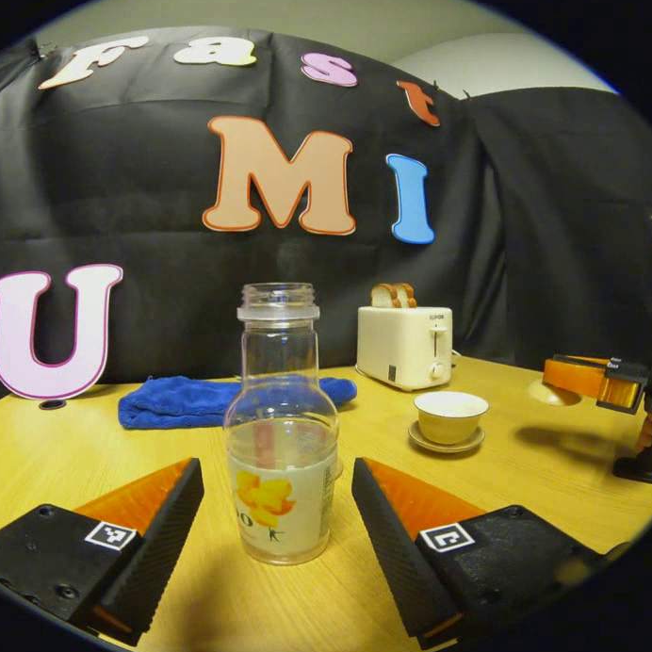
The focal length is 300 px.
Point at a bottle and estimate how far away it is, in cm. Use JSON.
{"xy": [279, 417], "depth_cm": 13.1}
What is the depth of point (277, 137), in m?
0.625
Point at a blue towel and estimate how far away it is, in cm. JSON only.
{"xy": [174, 400], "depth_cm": 41.2}
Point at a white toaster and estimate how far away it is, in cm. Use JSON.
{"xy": [405, 334], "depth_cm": 51.9}
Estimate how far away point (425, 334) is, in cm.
51.4
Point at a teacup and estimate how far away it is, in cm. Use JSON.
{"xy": [451, 431], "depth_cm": 26.5}
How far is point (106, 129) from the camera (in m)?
0.478
